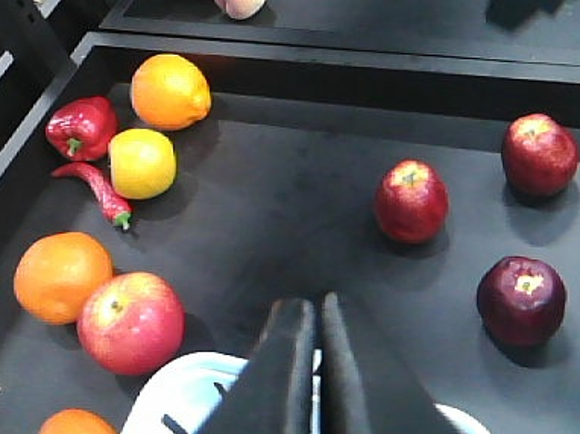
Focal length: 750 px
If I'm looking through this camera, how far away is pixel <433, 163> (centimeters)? It's 82.2 centimeters away.
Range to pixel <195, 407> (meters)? Roughly 0.617 meters from the viewpoint.
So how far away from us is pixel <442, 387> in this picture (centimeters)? Estimated at 68.1 centimeters.
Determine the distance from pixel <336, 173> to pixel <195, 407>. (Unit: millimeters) Close to 337 millimeters.
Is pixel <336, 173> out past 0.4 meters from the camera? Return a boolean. True
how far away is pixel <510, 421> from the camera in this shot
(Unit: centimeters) Depth: 64.8 centimeters.
